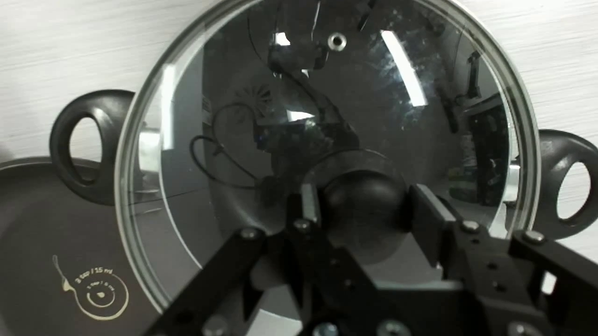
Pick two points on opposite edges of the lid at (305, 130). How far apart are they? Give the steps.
Physical size ≈ 25.1 cm
Edge pixels: (116, 171), (521, 85)
Size in the image = √((521 - 116)² + (171 - 85)²) = 414 px
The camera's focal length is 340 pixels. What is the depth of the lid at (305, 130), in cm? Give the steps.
Distance from the camera = focal length · physical size / size in the image = 340 · 25.1 / 414 = 20.6 cm
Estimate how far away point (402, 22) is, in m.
0.20
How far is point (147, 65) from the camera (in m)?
0.33
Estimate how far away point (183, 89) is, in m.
0.20
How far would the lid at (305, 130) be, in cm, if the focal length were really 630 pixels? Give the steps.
Distance from the camera = focal length · physical size / size in the image = 630 · 25.1 / 414 = 38.2 cm
